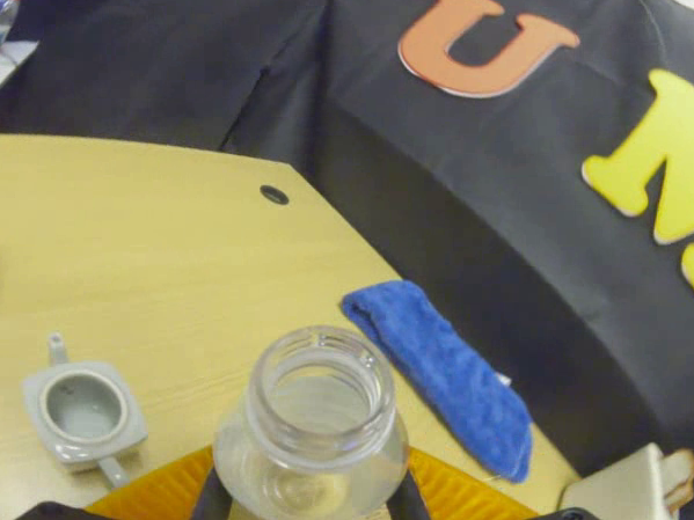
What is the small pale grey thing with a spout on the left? It looks like a small teapot without its lid.
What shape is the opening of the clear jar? Round
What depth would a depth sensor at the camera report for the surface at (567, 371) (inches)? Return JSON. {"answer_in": 19.5}
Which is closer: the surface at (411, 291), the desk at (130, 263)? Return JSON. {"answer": "desk at (130, 263)"}
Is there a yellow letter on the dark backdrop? Yes, there is a yellow letter on the right side of the backdrop.
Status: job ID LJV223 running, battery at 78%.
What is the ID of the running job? The running job's ID is LJV223.
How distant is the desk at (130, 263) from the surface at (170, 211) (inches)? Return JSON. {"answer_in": 4.6}
